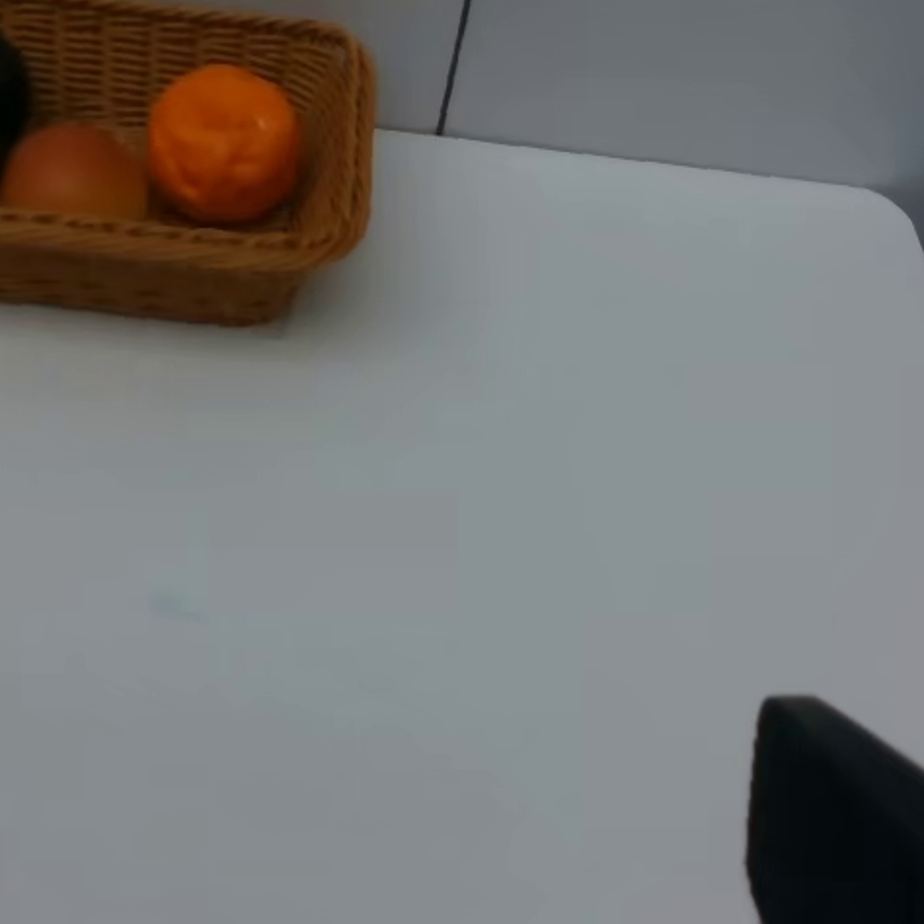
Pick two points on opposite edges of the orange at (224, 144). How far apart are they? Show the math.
True size ≈ 7.2 cm
Opposite edges: (149, 144), (301, 144)
Apparent size = 301 − 149 = 152 px
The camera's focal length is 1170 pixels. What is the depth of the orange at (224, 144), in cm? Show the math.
Depth = focal length × true size / apparent size = 1170 × 7.2 / 152 = 55.4 cm
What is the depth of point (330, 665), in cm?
43.1
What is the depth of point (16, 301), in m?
0.541
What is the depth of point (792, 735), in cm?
10.8
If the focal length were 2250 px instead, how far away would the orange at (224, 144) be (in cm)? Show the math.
Depth = focal length × true size / apparent size = 2250 × 7.2 / 152 = 106.6 cm
